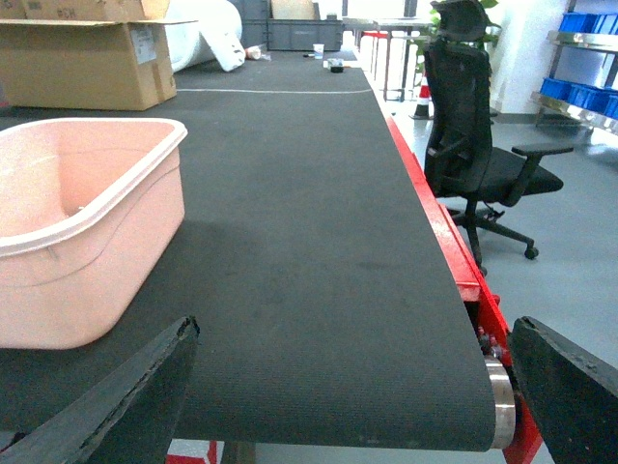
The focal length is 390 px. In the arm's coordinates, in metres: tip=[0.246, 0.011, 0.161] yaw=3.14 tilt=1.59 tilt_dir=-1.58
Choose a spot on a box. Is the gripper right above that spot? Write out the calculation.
Box: pixel (76, 222)
Spot straight below the gripper: below the image
Offset right in the image ≈ -0.193 m
Offset up in the image ≈ 0.183 m
Image right, in the arm's axes = (cos(yaw), sin(yaw)) = (cos(3.14), sin(3.14)) = (-1.000, 0.002)
Image up, in the arm's axes = (-sin(yaw), cos(yaw)) = (-0.002, -1.000)
Move = offset right × image right + offset up × image up = -0.193 × (-1.000, 0.002) + 0.183 × (-0.002, -1.000) = (0.193, -0.183) m
New position = tip + move = (0.246, 0.011) + (0.193, -0.183) = (0.439, -0.172) m
Length of the move = √(0.193² + (-0.183)²) = 0.266 m
Lined up (within 0.02 m)? 0.266 ≥ 0.02, so no
